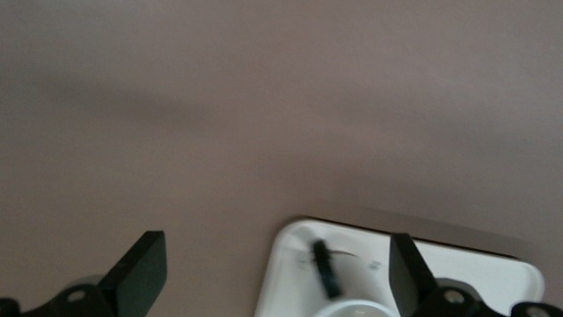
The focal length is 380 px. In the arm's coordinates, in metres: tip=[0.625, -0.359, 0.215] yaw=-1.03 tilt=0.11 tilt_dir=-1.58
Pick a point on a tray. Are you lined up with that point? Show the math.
Tray: pixel (283, 287)
Going straight down, the gripper lands at: (271, 140)
Error right in the image ≈ 0.008 m
Error up in the image ≈ -0.160 m
Image right, in the arm's axes = (cos(yaw), sin(yaw)) = (cos(-1.03), sin(-1.03)) = (0.515, -0.857)
Image up, in the arm's axes = (-sin(yaw), cos(yaw)) = (0.857, 0.515)
Move = error right · image right + error up · image up = 0.008 · (0.515, -0.857) + (-0.160) · (0.857, 0.515) = (-0.133, -0.089) m
New position = tip + move = (0.625, -0.359) + (-0.133, -0.089) = (0.492, -0.448) m
Distance to move = √((-0.133)² + (-0.089)²) = 0.160 m
Lined up (within 0.02 m)? 0.160 ≥ 0.02, so no
